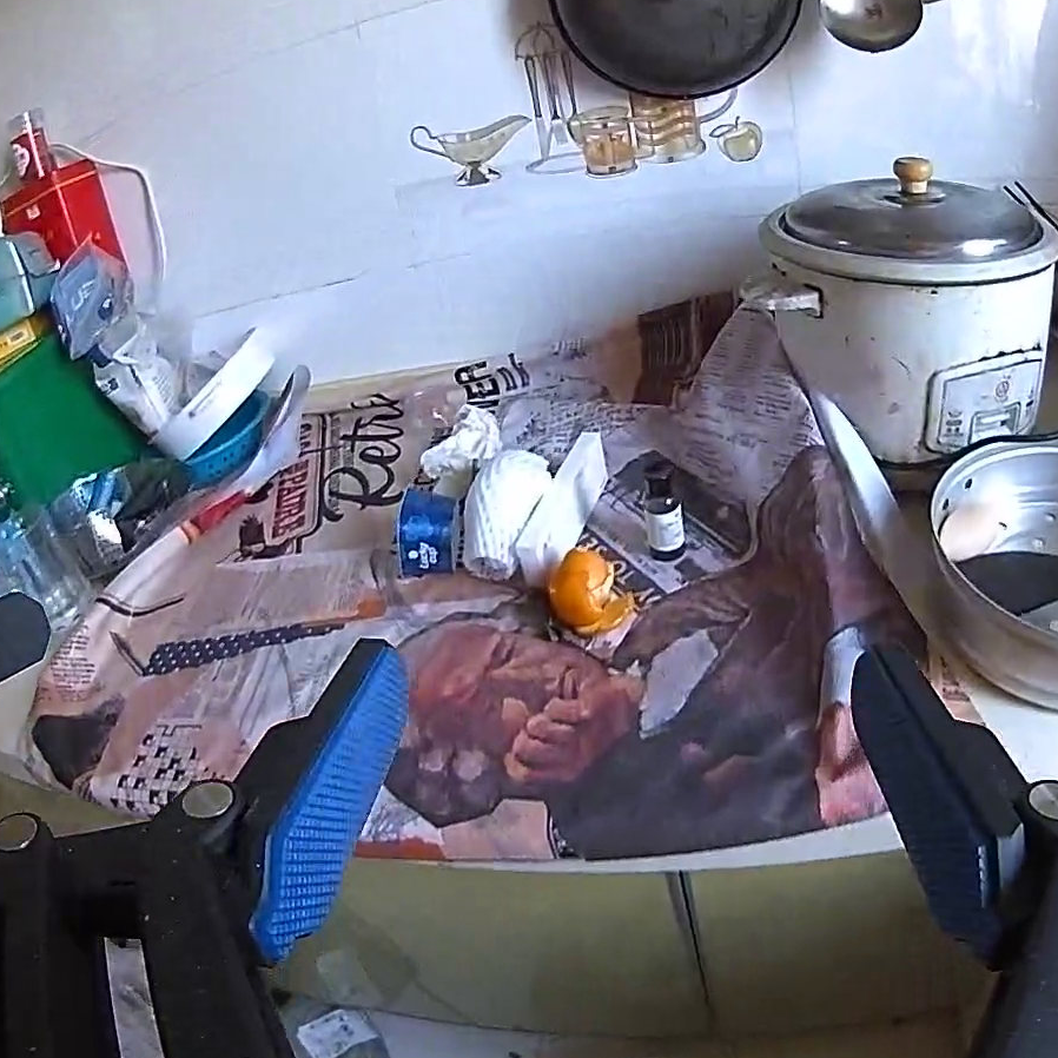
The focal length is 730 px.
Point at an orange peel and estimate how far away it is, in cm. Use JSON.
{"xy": [587, 593], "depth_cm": 48.2}
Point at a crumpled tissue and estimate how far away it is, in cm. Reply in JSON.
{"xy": [463, 440], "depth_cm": 68.2}
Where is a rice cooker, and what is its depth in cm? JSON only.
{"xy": [917, 328], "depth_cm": 46.9}
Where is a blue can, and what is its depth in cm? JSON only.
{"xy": [424, 534], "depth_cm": 54.7}
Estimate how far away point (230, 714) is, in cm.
47.0
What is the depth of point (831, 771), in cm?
36.7
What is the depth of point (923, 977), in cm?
60.5
